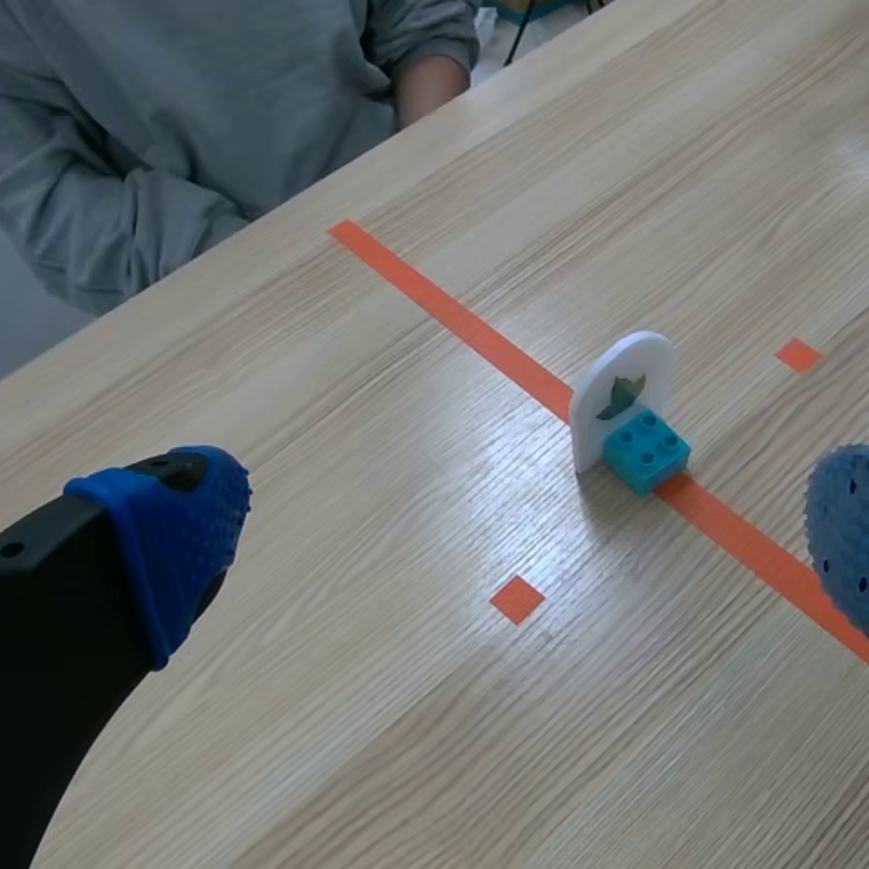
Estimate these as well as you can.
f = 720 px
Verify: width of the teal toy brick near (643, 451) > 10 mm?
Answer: yes
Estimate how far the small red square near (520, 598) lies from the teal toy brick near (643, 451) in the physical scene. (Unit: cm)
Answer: 9.7 cm
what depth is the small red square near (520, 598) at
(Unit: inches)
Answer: 14.0 in
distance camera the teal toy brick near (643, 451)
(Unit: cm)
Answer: 36.3 cm
